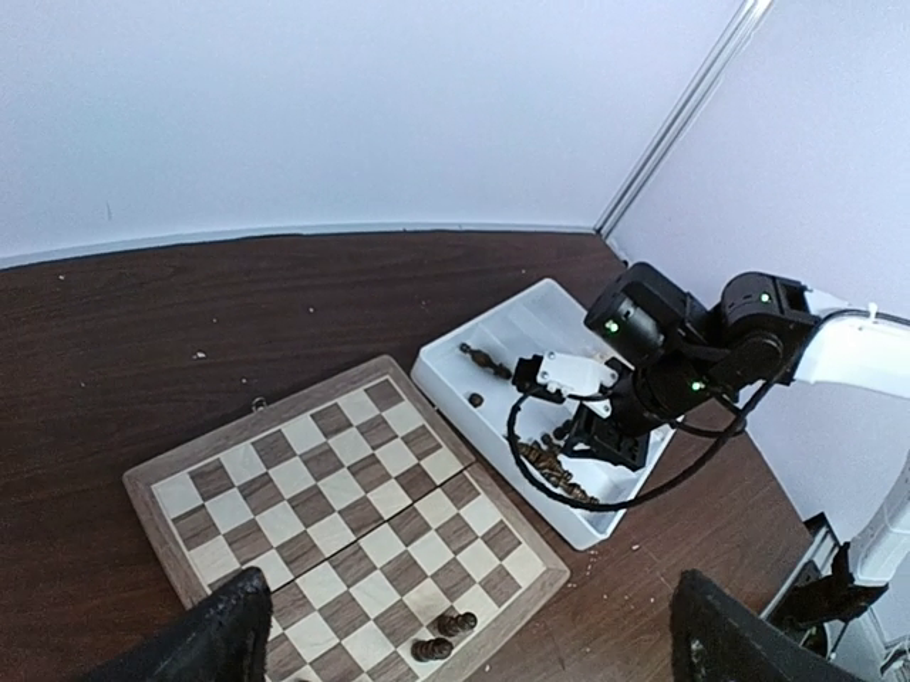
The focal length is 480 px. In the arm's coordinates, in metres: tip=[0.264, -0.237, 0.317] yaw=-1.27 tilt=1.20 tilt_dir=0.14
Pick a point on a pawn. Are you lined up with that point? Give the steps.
Pawn: pixel (428, 650)
Where the gripper would land if lowered vertically: (322, 673)
Offset right in the picture ≈ 0.067 m
Offset up in the picture ≈ 0.022 m
Picture right, in the arm's axes = (cos(yaw), sin(yaw)) = (cos(-1.27), sin(-1.27)) = (0.296, -0.955)
Picture up, in the arm's axes = (-sin(yaw), cos(yaw)) = (0.955, 0.296)
Move = offset right · picture right + offset up · picture up = 0.067 · (0.296, -0.955) + 0.022 · (0.955, 0.296) = (0.041, -0.057) m
New position = tip + move = (0.264, -0.237) + (0.041, -0.057) = (0.305, -0.294) m
Length of the move = √(0.041² + (-0.057)²) = 0.070 m
Lined up (within 0.02 m)? 0.070 ≥ 0.02, so no
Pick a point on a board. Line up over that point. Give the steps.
Board: pixel (343, 489)
Where the gripper would land if lowered vertically: (322, 673)
Offset right in the picture ≈ -0.006 m (measured parallel to the ground, though from here the point appears right of the landing spot)
Offset up in the picture ≈ 0.153 m
Picture right, in the arm's axes = (cos(yaw), sin(yaw)) = (cos(-1.27), sin(-1.27)) = (0.296, -0.955)
Picture up, in the arm's axes = (-sin(yaw), cos(yaw)) = (0.955, 0.296)
Move = offset right · picture right + offset up · picture up = -0.006 · (0.296, -0.955) + 0.153 · (0.955, 0.296) = (0.144, 0.051) m
New position = tip + move = (0.264, -0.237) + (0.144, 0.051) = (0.408, -0.186) m
Length of the move = √(0.144² + 0.051²) = 0.153 m
Lined up before the move (within 0.02 m)? 0.153 ≥ 0.02, so no
